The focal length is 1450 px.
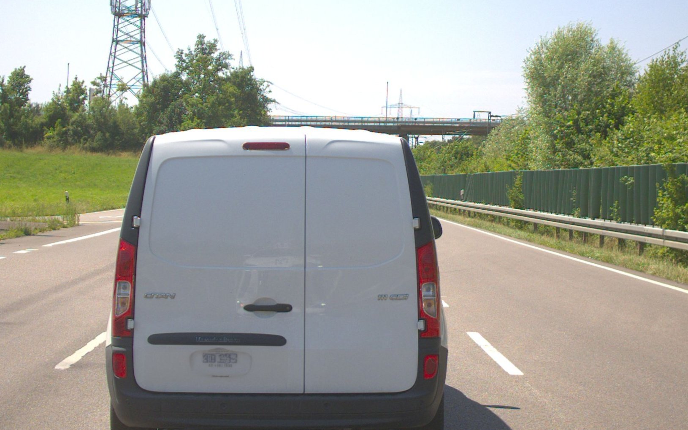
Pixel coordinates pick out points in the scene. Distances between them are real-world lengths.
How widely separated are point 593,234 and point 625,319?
2021cm

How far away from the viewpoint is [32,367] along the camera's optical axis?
11.4 m

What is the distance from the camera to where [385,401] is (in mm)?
7124

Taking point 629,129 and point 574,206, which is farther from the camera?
point 629,129

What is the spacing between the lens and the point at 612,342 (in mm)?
13895

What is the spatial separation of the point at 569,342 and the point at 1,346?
5.29 metres

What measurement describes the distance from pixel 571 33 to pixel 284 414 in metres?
49.1

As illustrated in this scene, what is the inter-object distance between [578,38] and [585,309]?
37.4 metres

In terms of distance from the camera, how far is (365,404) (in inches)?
278

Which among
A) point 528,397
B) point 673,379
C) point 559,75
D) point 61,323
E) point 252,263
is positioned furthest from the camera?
point 559,75

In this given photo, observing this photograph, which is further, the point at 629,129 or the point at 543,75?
the point at 543,75

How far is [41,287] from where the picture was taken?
19418 millimetres

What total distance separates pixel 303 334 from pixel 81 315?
9019mm

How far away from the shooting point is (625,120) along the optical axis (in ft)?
165

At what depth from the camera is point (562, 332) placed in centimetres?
1475

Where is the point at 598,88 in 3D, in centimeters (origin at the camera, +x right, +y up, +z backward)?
(902, 444, -5129)

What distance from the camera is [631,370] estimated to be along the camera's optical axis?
11694mm

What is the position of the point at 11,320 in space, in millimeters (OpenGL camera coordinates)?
(-3452, -1093, -15030)

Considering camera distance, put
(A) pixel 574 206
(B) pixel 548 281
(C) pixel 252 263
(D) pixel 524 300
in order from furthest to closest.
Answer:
(A) pixel 574 206, (B) pixel 548 281, (D) pixel 524 300, (C) pixel 252 263

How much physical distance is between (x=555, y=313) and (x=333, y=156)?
33.0ft

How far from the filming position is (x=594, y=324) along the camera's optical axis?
15.7 metres

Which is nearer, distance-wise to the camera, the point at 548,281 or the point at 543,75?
the point at 548,281

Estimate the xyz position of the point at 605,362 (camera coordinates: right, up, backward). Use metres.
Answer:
(2.23, -1.25, -12.36)
